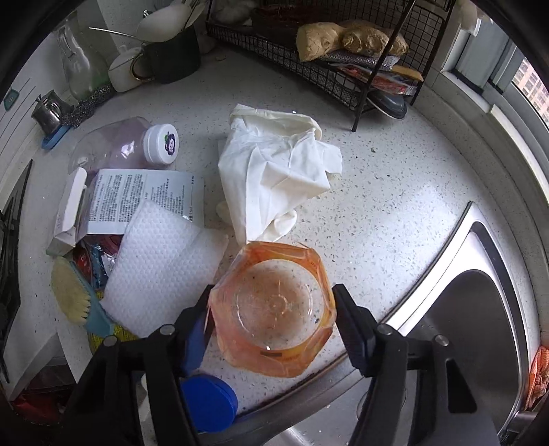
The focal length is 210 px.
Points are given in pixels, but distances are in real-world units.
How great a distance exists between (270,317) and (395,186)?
0.15m

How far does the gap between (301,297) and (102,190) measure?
15.6cm

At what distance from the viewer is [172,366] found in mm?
55

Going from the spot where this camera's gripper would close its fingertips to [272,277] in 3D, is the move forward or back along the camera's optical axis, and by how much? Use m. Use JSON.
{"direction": "back", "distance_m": 0.034}

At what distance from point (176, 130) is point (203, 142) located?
0.142ft

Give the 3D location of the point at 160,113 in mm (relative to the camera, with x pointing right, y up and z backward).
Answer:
(-142, 147, -192)

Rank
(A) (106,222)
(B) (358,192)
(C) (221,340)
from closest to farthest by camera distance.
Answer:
(C) (221,340), (A) (106,222), (B) (358,192)

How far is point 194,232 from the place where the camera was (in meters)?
0.13

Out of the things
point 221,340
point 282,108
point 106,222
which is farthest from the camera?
point 282,108

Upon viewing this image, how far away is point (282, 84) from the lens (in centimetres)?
20.1

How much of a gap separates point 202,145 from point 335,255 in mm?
149

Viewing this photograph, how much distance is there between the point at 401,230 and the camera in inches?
5.52

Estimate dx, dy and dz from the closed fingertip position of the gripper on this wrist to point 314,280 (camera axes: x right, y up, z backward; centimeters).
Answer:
(1.7, 1.4, 3.4)

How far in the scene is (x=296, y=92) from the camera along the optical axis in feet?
0.64

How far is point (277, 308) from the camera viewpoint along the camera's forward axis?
90 millimetres

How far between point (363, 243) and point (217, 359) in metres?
0.13

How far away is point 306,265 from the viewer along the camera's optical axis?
0.321 feet

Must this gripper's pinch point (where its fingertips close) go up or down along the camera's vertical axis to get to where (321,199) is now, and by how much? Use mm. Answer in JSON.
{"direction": "up", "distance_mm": 62}

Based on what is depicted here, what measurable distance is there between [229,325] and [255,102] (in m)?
0.21

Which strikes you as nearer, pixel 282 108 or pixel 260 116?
pixel 260 116

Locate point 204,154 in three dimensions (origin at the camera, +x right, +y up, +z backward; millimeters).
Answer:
(-65, 71, -166)

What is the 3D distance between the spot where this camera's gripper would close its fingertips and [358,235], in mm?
68

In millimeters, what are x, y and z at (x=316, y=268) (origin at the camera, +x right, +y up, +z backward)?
(19, -16, -98)

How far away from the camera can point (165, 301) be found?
118 millimetres

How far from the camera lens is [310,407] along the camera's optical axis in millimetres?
102

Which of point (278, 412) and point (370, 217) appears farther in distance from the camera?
point (370, 217)

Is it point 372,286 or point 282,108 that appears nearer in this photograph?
point 372,286
